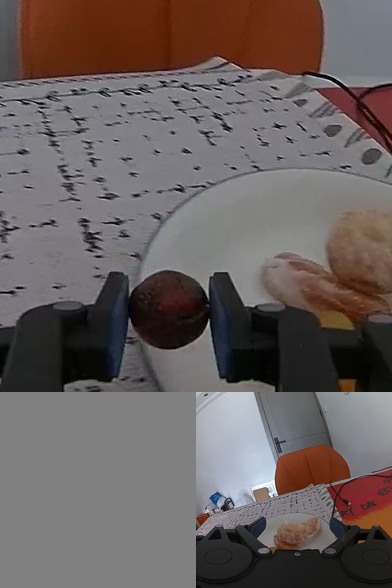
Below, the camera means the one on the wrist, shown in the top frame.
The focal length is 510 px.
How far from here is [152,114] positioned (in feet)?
1.26

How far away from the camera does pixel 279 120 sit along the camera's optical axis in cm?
40.5

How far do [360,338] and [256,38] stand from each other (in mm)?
701

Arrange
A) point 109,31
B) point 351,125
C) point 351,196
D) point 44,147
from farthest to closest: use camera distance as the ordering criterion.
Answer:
point 109,31
point 351,125
point 44,147
point 351,196

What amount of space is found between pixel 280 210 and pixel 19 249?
138 millimetres

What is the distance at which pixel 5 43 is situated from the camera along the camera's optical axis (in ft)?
4.87

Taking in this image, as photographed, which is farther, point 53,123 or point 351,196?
point 53,123

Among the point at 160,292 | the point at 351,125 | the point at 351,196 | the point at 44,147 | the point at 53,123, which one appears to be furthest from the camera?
the point at 351,125

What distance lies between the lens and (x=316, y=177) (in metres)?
0.28

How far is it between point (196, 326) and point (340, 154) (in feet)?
0.91

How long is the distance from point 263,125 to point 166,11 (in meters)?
0.38

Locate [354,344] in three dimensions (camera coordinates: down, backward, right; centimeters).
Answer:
(3.0, -9.6, 3.2)

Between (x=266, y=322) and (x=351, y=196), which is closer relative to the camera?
(x=266, y=322)

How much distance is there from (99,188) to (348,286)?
156 mm

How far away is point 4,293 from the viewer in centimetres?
22.5

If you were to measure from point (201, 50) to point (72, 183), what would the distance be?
19.24 inches

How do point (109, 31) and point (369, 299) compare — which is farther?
point (109, 31)

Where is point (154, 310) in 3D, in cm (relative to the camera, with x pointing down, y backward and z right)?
(3.0, -13.0, -1.1)

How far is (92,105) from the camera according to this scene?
15.51 inches

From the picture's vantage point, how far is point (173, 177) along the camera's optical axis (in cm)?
32.1

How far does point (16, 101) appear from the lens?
385 mm

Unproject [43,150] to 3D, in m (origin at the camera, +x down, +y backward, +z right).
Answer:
(-0.030, -0.326, -0.101)

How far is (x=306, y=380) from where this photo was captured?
0.250 ft
